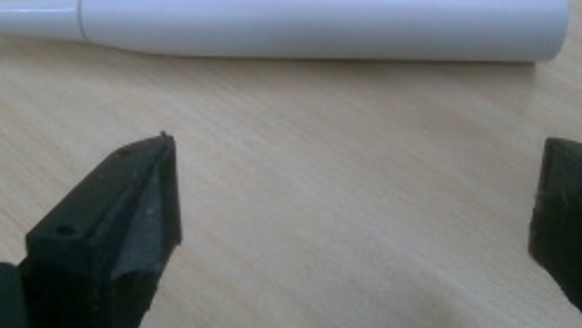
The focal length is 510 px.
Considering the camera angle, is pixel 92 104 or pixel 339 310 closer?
pixel 339 310

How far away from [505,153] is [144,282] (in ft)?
0.386

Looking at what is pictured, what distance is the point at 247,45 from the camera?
16.1 cm

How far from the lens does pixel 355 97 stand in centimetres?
16.4

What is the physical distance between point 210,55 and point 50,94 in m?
0.053

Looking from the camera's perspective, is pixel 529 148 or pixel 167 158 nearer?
pixel 167 158

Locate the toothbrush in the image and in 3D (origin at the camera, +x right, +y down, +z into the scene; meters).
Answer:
[282, 19], at (-0.002, -0.045, 0.156)

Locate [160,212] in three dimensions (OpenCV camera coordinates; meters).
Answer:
(-0.023, 0.008, 0.090)

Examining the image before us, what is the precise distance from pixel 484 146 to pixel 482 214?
2.3 cm

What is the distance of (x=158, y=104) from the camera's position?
0.163m

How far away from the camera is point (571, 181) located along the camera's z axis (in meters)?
0.086

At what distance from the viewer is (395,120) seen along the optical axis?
16.0 cm

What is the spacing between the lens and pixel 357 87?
0.544 ft

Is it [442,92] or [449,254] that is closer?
[449,254]

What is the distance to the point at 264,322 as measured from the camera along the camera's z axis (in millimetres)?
134

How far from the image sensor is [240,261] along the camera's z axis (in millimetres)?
141

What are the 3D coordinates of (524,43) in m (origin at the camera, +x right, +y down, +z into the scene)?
(0.074, -0.038, 0.157)

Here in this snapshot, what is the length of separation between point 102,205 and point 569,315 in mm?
122
